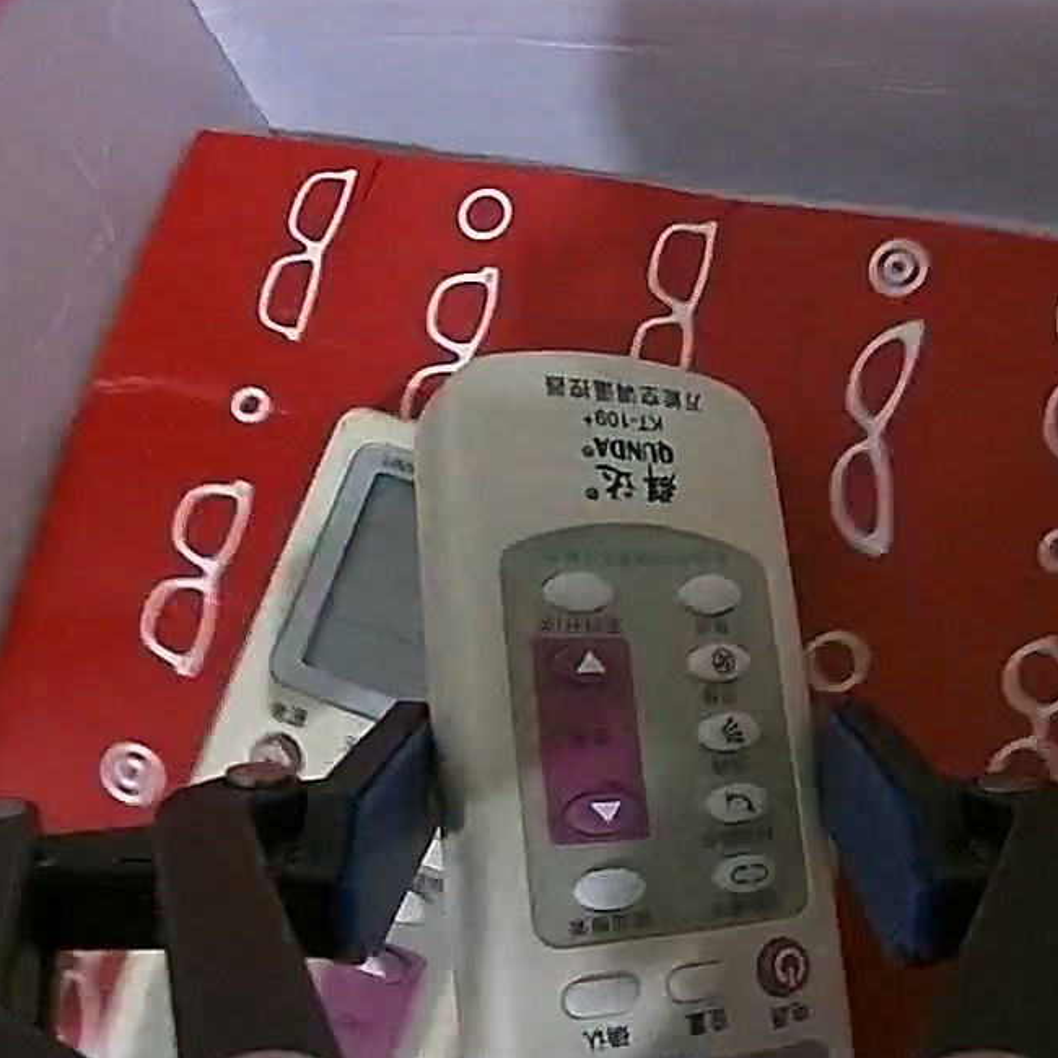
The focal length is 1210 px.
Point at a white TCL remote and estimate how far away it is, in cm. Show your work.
Location: (642, 891)
Edge pixels: (435, 728), (807, 697)
Size in pixels = √((807 − 435)² + (728 − 697)²) = 373 px
Real size ≈ 4.1 cm
Distance from the camera = focal length × real size / size in pixels = 1210 × 4.1 / 373 = 13.3 cm
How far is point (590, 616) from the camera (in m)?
0.131
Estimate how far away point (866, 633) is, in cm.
18.2
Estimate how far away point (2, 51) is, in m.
0.173
